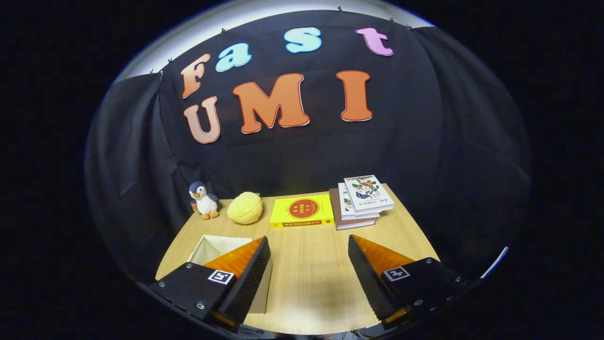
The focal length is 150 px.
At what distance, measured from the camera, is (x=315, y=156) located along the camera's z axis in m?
0.836

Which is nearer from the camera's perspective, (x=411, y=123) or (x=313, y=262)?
(x=313, y=262)

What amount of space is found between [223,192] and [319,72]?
3.591 ft

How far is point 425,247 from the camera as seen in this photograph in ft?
1.201

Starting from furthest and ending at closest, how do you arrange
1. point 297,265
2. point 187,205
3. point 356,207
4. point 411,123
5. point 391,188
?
point 187,205, point 391,188, point 411,123, point 356,207, point 297,265

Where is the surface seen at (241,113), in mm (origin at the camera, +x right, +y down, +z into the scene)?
(-360, -397, 737)

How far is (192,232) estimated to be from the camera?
607mm

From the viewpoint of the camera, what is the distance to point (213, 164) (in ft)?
3.034

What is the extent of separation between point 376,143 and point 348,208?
17.69 inches

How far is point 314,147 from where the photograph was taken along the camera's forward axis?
0.814m

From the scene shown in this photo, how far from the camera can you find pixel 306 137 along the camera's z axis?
78.8cm

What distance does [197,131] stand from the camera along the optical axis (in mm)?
805

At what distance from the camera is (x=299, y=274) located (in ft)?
1.290

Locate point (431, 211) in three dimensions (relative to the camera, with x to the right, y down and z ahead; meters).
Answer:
(0.957, 0.310, 0.886)

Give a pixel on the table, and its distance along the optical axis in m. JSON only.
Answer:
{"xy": [306, 264], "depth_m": 0.431}

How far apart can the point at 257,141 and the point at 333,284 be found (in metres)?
0.835

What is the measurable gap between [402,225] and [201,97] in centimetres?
132.3

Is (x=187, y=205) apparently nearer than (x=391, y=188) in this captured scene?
No
